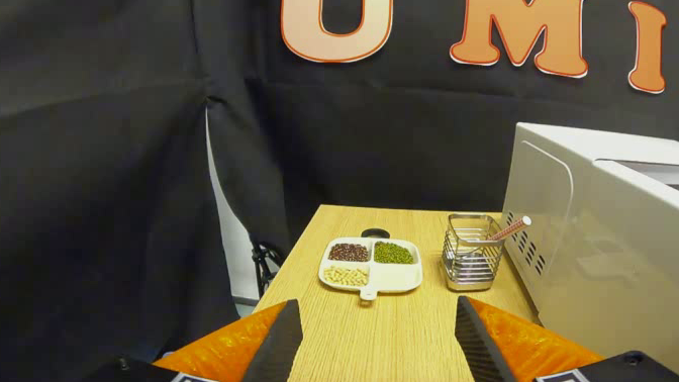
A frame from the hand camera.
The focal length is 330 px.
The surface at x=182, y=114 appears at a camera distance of 72 centimeters.
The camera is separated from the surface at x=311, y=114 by 78 centimeters.
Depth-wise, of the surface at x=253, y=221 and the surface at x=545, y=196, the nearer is the surface at x=545, y=196.
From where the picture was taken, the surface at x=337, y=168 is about 82 centimeters away.
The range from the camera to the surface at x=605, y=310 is 21 centimeters.
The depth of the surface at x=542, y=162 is 39 centimeters.
